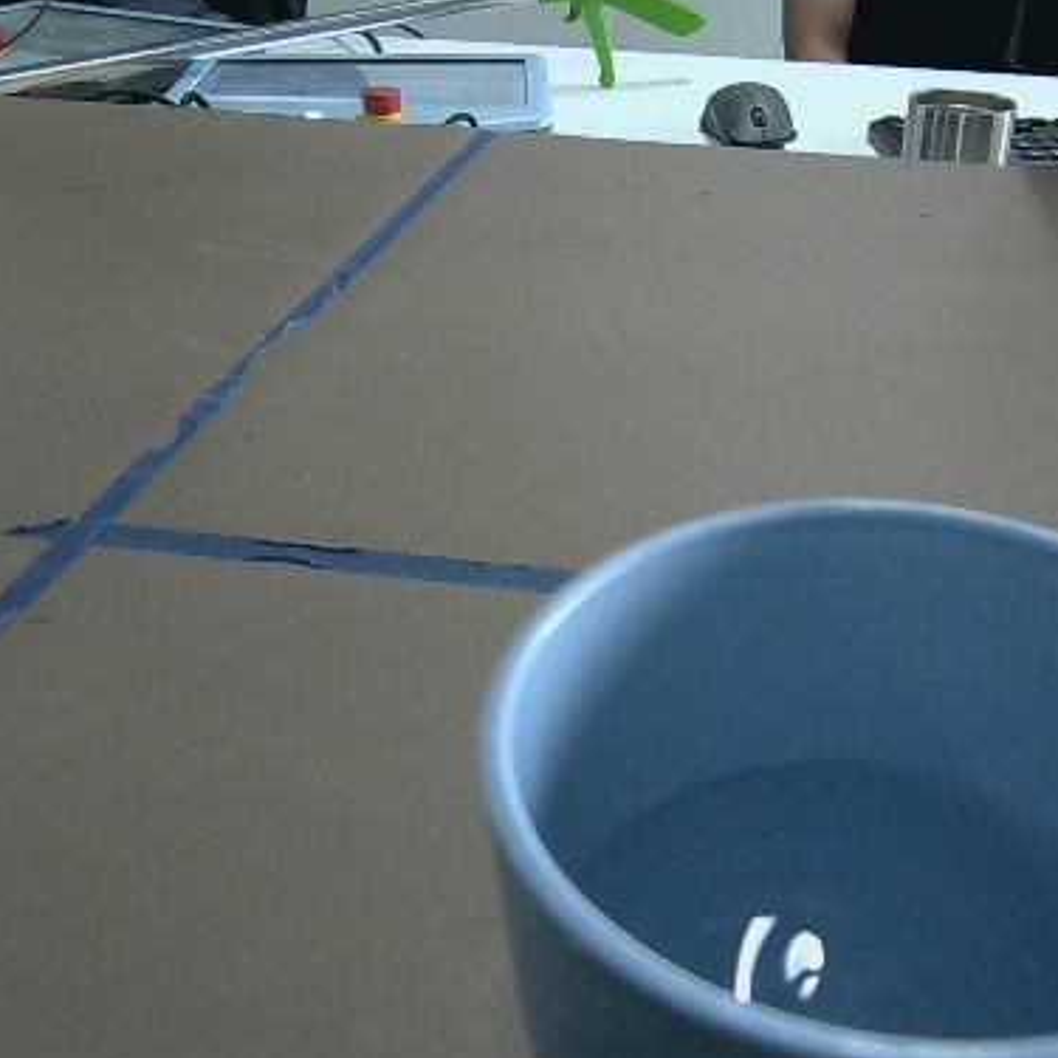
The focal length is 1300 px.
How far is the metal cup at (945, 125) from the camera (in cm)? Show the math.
Real span ≈ 5.6 cm
Edge pixels: (904, 123), (1011, 130)
Span in the image = √((1011 − 904)² + (130 − 123)²) = 107 px
Distance from the camera = focal length × real span ÷ span in the image = 1300 × 5.6 ÷ 107 = 68.0 cm
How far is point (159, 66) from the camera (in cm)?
105.6
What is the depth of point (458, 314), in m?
0.476
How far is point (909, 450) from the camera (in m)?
0.396
